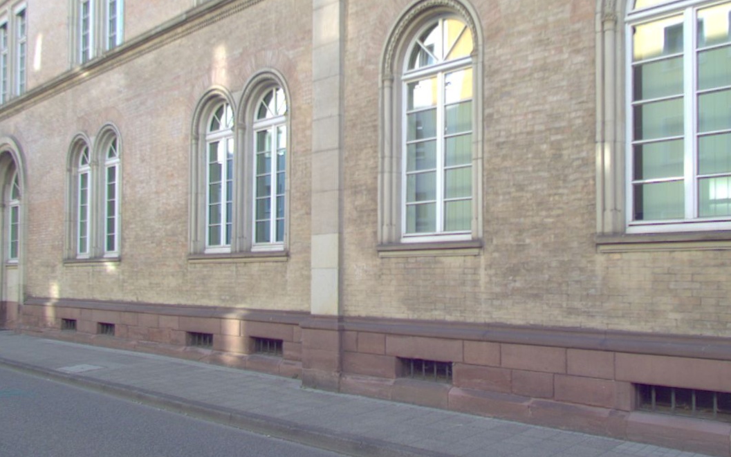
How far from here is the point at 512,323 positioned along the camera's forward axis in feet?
23.1

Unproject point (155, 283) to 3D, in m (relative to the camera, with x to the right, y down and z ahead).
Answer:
(-3.89, 0.99, 12.85)

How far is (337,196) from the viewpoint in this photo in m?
8.89

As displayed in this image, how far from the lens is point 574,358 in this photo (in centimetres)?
646

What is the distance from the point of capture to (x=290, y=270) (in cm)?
1007

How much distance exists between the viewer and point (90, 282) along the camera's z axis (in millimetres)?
14855

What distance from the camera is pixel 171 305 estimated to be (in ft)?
40.7

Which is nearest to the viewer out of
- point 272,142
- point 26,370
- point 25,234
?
point 272,142

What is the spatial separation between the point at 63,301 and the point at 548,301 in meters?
12.5

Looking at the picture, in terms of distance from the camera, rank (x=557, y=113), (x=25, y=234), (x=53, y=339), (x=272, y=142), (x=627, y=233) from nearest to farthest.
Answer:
(x=627, y=233) < (x=557, y=113) < (x=272, y=142) < (x=53, y=339) < (x=25, y=234)

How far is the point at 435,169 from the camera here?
8203 millimetres

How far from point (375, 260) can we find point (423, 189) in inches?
45.5

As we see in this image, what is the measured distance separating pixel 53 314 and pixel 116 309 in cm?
314

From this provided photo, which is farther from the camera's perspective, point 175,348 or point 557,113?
point 175,348

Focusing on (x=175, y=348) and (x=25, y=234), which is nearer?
(x=175, y=348)

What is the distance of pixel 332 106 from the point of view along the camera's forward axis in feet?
29.6

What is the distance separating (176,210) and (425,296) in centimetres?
620

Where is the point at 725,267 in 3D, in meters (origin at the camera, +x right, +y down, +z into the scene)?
(2.97, 0.31, 5.65)

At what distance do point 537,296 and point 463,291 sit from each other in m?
0.91

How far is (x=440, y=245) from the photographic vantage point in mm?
7693

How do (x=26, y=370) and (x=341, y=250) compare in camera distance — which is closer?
(x=341, y=250)

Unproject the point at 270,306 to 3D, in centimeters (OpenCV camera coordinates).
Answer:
(-142, 115, 1036)

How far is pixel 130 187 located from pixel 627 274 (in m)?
10.4
